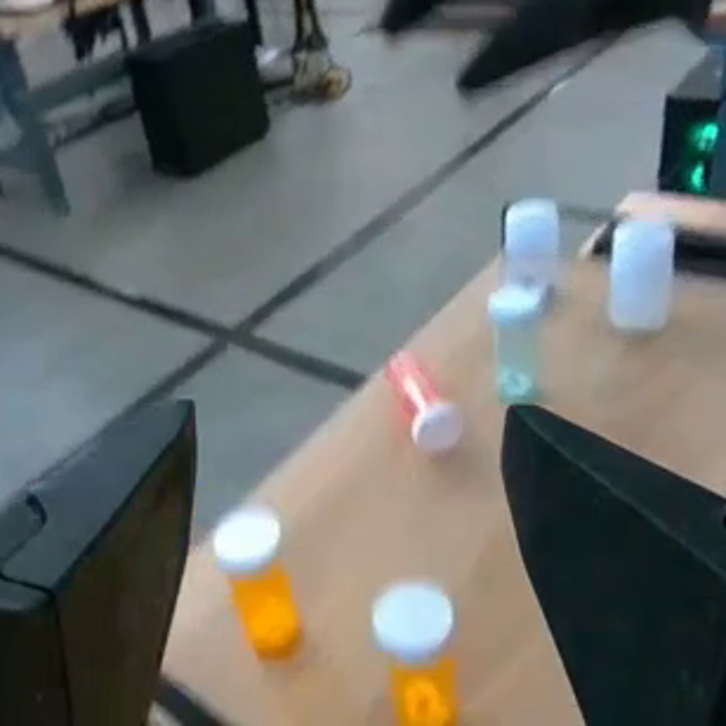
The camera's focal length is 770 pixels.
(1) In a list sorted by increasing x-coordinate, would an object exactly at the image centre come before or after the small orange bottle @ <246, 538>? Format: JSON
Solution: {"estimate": "after"}
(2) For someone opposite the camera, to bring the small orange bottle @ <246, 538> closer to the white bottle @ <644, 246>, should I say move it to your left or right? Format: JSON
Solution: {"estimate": "left"}
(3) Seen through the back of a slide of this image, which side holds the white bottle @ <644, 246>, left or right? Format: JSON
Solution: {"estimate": "left"}
